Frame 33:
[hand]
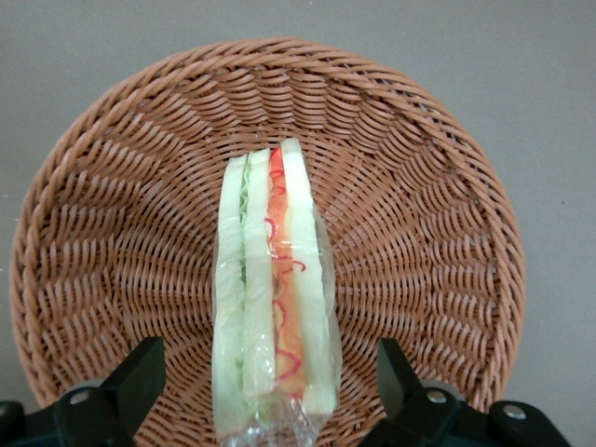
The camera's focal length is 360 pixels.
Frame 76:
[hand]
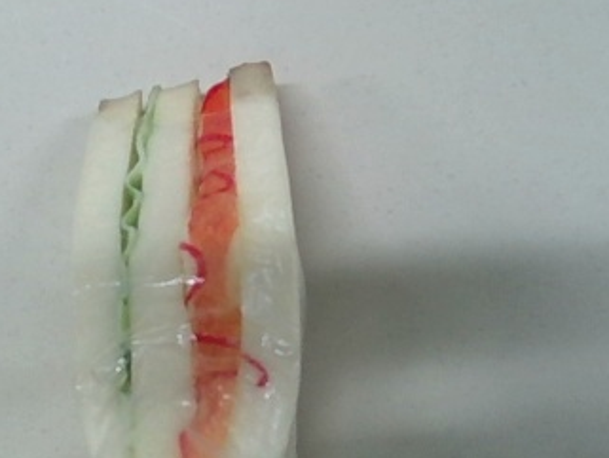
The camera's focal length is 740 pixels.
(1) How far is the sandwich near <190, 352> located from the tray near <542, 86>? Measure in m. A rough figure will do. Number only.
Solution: 0.13
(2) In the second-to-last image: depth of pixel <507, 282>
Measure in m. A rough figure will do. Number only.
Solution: 0.20
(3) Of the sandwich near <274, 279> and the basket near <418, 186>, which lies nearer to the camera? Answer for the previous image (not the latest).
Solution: sandwich
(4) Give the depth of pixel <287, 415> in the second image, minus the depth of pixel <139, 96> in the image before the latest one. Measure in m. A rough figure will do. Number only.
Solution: -0.06
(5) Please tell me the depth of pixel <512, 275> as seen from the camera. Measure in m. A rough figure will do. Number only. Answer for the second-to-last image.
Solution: 0.20
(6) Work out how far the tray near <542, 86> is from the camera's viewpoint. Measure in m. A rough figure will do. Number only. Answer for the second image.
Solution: 0.22
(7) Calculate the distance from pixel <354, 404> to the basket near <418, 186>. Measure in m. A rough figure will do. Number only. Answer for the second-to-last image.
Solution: 0.16
